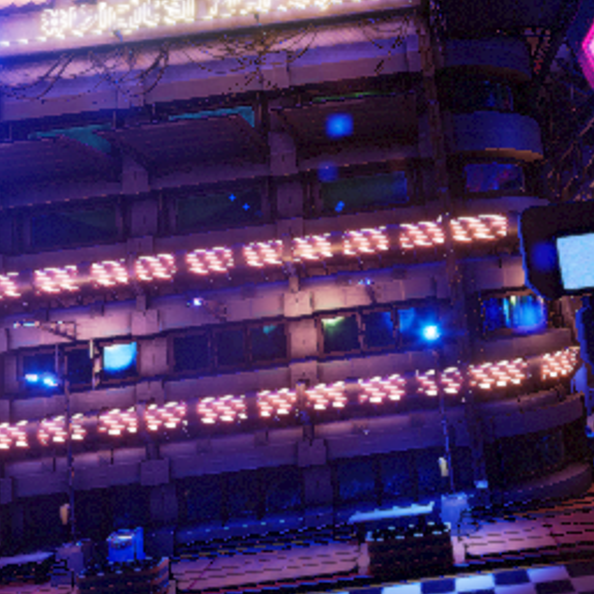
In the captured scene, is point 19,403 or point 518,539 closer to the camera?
point 518,539

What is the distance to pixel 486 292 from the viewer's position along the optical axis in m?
23.9

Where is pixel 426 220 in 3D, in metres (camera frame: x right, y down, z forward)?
(4.38, -2.59, 24.05)

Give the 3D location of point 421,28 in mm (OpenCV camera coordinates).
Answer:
(4281, -9177, 23960)

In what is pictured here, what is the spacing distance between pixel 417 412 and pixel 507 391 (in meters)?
3.01

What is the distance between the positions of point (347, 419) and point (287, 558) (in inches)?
171

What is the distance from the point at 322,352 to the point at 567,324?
9.10 meters

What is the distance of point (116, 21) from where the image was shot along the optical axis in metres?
25.1

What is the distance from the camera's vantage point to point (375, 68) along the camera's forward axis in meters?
24.5

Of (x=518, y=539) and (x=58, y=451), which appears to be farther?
(x=58, y=451)

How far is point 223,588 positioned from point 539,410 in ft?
35.2

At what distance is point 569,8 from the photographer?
2115 cm

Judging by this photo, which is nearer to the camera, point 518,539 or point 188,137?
point 518,539

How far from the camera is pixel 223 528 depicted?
25058mm

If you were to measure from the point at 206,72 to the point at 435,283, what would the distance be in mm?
10677

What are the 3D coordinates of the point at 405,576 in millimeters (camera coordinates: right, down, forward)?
(2959, 7069, 19820)

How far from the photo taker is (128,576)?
69.8 feet

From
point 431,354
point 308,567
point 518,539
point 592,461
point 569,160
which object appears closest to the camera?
point 518,539

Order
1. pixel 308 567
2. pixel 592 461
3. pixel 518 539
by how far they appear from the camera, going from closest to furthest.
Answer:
1. pixel 518 539
2. pixel 308 567
3. pixel 592 461

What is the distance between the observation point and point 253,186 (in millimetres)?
25728

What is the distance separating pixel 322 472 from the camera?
81.7 feet

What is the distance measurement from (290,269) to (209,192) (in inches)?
166

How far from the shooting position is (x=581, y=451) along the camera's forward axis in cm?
2546
